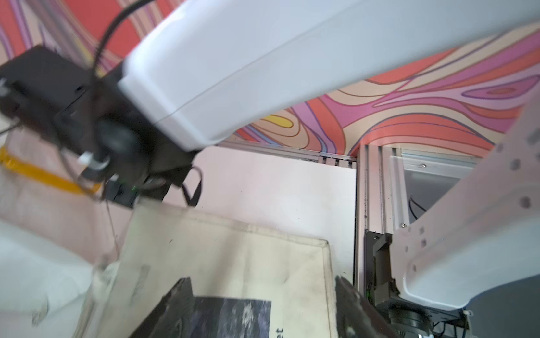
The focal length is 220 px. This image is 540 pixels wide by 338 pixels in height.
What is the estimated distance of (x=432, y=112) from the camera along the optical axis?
0.437 metres

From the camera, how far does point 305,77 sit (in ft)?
0.314

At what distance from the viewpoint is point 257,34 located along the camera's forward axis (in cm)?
8.6

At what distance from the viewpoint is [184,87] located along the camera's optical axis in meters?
0.106

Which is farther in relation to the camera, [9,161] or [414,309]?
[9,161]

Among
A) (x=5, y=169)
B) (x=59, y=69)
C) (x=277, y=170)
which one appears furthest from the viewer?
(x=277, y=170)

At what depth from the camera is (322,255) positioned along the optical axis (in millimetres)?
394

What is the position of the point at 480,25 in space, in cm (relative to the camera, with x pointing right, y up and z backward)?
(6.8, 4.4, -7.3)

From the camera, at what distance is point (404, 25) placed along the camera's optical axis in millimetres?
77

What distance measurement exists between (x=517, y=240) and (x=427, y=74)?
1.109 ft

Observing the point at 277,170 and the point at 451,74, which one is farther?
the point at 277,170

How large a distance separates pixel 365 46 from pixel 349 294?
8.8cm

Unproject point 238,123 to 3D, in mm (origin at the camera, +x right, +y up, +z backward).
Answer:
(-17, 23, -117)

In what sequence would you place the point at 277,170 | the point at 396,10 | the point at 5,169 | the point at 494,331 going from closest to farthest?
the point at 396,10 < the point at 5,169 < the point at 494,331 < the point at 277,170

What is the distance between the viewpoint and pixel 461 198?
163 millimetres

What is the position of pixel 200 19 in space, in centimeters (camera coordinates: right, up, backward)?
(-2.8, 5.6, -8.5)

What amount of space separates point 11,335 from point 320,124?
0.687 meters

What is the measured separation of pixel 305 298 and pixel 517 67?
1.538ft

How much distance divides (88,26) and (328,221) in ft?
2.219

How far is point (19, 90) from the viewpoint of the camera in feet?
0.476

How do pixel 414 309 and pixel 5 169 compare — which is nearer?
pixel 414 309

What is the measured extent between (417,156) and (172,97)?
1.798 ft

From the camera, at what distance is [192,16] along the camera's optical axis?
0.085m
